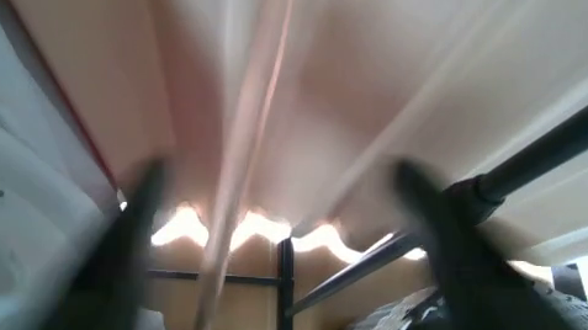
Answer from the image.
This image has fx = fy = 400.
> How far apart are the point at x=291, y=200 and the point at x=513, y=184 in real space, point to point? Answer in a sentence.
Measured in 3D, the distance from the point at x=291, y=200 to the point at x=513, y=184 is 71.1 centimeters.
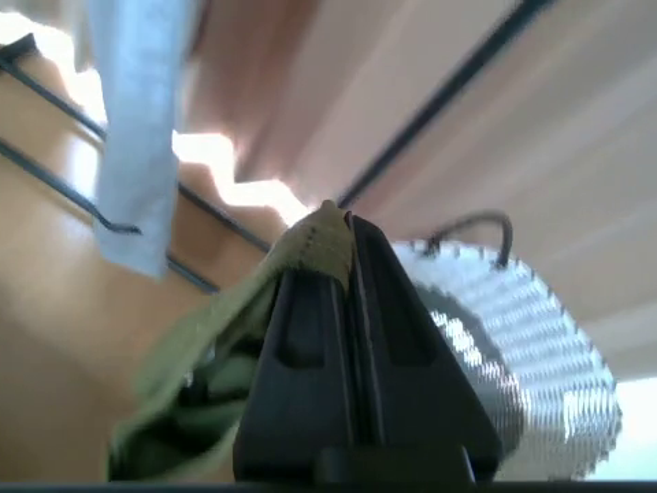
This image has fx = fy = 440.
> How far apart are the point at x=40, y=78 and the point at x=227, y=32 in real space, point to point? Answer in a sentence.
Measured in 3D, the distance from the point at x=40, y=78 to the point at x=227, y=32 is 40.3 centimeters.
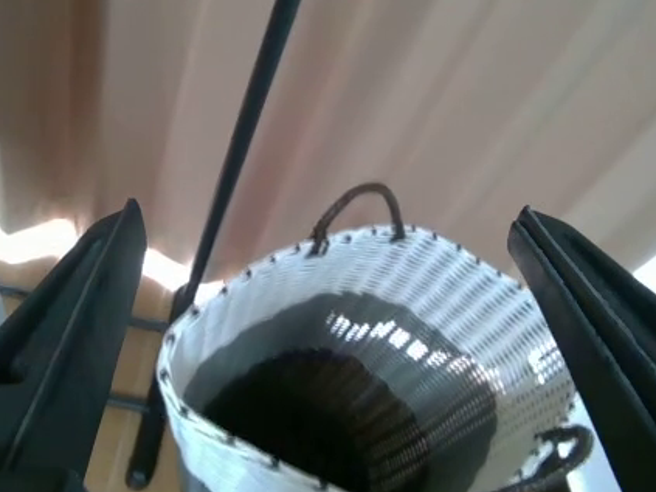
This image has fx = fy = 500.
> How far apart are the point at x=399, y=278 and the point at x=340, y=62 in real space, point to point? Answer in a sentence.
Measured in 3D, the distance from the point at x=399, y=278 to the point at x=340, y=62 is 31.6 centimeters.
